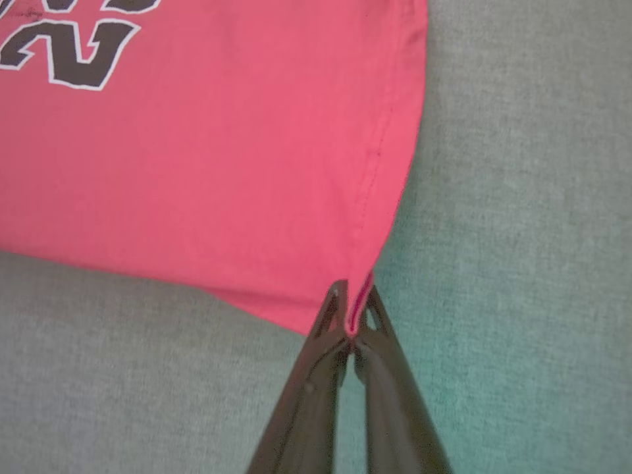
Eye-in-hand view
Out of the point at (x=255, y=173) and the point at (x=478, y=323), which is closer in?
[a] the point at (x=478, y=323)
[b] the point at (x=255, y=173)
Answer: a
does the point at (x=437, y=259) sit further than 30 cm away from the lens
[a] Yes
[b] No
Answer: b
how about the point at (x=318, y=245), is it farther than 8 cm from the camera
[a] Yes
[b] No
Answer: a
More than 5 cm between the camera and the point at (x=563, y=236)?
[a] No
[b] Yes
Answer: b
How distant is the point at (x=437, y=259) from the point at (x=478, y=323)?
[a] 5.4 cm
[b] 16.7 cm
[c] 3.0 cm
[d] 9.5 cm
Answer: c
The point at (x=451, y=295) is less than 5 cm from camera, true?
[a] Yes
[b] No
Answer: b
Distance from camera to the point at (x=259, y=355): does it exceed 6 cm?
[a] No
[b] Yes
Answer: b
